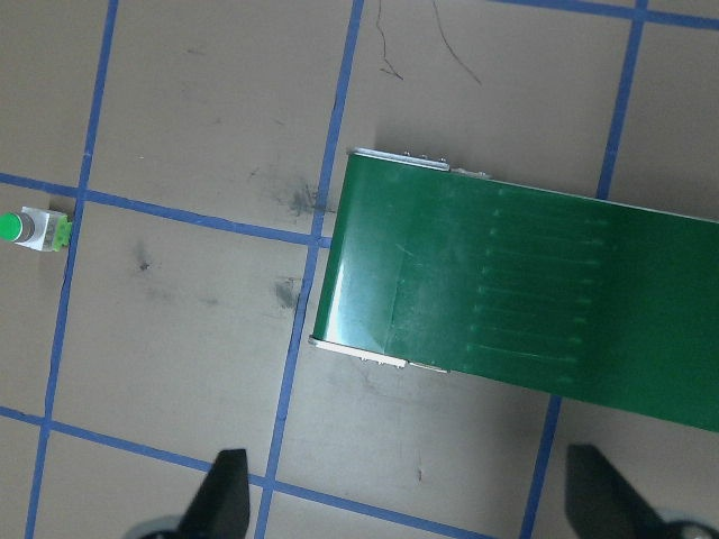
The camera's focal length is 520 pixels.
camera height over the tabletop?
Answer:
~47.1 cm
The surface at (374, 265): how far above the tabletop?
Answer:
~7.0 cm
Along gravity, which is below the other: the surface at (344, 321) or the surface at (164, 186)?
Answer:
The surface at (164, 186)
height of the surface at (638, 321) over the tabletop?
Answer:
~6.9 cm
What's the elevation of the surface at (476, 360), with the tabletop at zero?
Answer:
~7.2 cm
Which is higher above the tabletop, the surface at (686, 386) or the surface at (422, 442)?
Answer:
The surface at (686, 386)
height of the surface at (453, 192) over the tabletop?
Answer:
~7.0 cm
